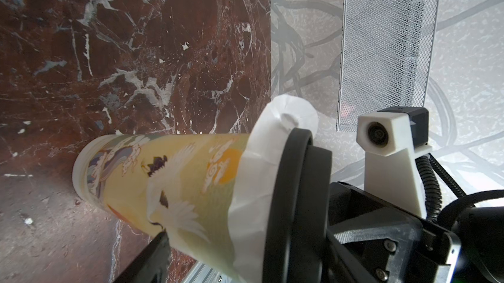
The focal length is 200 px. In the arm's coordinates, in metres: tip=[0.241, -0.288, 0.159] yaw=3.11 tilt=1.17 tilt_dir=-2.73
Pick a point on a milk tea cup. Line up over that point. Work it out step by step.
Milk tea cup: pixel (189, 184)
Where the gripper would land: (108, 202)
Error right in the image: about -0.007 m, after correcting for the viewing angle (in raw pixels, the point is right of the landing spot)
Error up in the image: about 0.024 m
Image right, in the arm's axes = (cos(yaw), sin(yaw)) = (cos(3.11), sin(3.11)) = (-1.000, 0.032)
Image up, in the arm's axes = (-sin(yaw), cos(yaw)) = (-0.032, -1.000)
Move = error right * image right + error up * image up = -0.007 * (-1.000, 0.032) + 0.024 * (-0.032, -1.000) = (0.006, -0.024) m
New position = tip + move = (0.241, -0.288) + (0.006, -0.024) = (0.247, -0.312) m
Distance to move = sqrt(0.006^2 + (-0.024)^2) = 0.025 m
Lined up already (within 0.02 m)? 0.025 >= 0.02, so no
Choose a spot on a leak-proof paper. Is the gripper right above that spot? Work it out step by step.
Leak-proof paper: pixel (251, 197)
Where the gripper would land: (108, 202)
Error right in the image: about -0.011 m, after correcting for the viewing angle (in raw pixels, the point is right of the landing spot)
Error up in the image: about 0.026 m
Image right, in the arm's axes = (cos(yaw), sin(yaw)) = (cos(3.11), sin(3.11)) = (-1.000, 0.032)
Image up, in the arm's axes = (-sin(yaw), cos(yaw)) = (-0.032, -1.000)
Move = error right * image right + error up * image up = -0.011 * (-1.000, 0.032) + 0.026 * (-0.032, -1.000) = (0.010, -0.026) m
New position = tip + move = (0.241, -0.288) + (0.010, -0.026) = (0.251, -0.314) m
Distance to move = sqrt(0.010^2 + (-0.026)^2) = 0.028 m
Lined up (within 0.02 m)? 0.028 >= 0.02, so no
